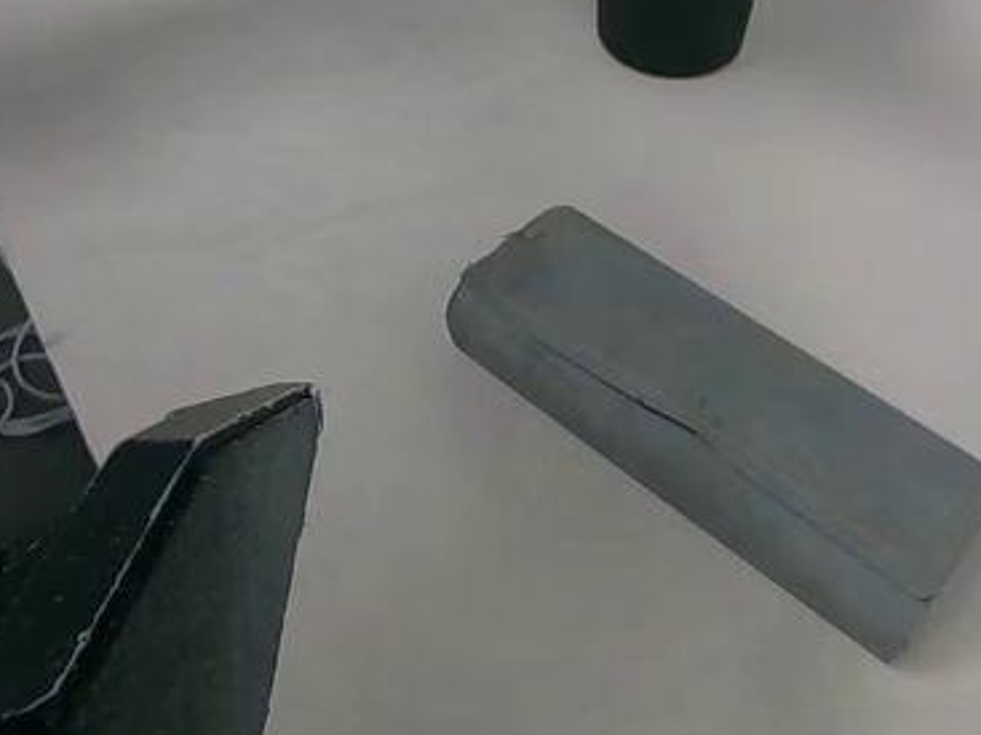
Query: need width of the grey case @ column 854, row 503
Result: ~0.052 meters.
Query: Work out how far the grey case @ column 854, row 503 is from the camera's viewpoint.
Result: ~0.249 meters.
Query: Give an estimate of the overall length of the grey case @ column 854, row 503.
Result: ~0.147 meters.
